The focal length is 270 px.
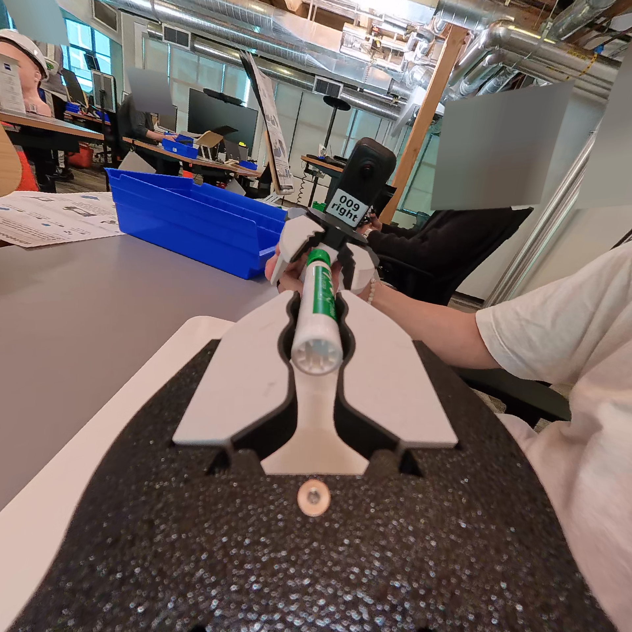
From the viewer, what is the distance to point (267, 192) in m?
4.45

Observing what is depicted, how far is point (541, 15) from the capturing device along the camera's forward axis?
2690 millimetres

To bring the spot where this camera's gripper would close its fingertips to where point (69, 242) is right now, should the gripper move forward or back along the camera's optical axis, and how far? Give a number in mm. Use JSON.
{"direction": "forward", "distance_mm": 257}

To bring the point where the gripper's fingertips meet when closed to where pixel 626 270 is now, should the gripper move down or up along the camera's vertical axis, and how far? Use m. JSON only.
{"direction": "up", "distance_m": 0.039}

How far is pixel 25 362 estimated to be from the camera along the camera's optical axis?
206 millimetres

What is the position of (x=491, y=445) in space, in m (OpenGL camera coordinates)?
(0.041, -0.030, -0.062)

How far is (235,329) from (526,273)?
165.36 inches

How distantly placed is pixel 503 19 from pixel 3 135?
389.8 cm

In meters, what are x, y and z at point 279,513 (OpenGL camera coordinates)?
(-0.006, -0.035, -0.047)

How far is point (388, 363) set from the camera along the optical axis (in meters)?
0.08

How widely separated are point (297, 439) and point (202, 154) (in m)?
4.00

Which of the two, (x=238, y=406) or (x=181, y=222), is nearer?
(x=238, y=406)

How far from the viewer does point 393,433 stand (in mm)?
64

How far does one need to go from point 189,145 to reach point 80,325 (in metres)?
3.75

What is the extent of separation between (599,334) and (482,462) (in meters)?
0.39

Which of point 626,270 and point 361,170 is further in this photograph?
point 626,270

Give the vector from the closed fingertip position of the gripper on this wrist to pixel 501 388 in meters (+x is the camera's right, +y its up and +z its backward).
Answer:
(0.334, -0.142, -0.333)

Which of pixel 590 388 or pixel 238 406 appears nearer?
pixel 238 406

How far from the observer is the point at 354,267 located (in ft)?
0.66

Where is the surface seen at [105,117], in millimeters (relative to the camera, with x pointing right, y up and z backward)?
(-2333, 2198, -2939)

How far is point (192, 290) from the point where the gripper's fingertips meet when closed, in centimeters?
29.2

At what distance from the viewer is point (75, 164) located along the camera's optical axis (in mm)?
4053

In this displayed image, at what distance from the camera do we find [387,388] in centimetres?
7.5

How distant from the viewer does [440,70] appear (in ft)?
10.19

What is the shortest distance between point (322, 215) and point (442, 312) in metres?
0.27

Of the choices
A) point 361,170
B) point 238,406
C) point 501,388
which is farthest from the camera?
point 501,388

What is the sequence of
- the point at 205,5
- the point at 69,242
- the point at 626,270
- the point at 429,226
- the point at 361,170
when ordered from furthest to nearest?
the point at 205,5 > the point at 429,226 > the point at 69,242 > the point at 626,270 > the point at 361,170
